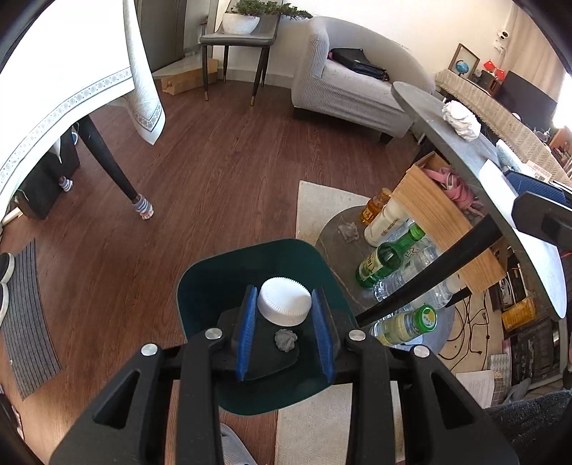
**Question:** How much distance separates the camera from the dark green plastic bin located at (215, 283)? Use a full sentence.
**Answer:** The camera sees the dark green plastic bin located at (215, 283) at a depth of 35.1 centimetres.

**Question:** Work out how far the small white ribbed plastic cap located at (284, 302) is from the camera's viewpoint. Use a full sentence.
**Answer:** The picture puts the small white ribbed plastic cap located at (284, 302) at a depth of 11.6 centimetres.

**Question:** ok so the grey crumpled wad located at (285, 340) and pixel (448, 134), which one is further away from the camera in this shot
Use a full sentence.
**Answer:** Ranking the grey crumpled wad located at (285, 340) and pixel (448, 134) by depth, the farther comes out as the grey crumpled wad located at (285, 340).

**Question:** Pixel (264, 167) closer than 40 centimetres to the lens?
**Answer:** No.

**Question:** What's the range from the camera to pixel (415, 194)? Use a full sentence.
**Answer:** Relative to the camera, pixel (415, 194) sits at a depth of 30.6 centimetres.

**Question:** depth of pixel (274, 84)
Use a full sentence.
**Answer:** Relative to the camera, pixel (274, 84) sits at a depth of 139.3 centimetres.

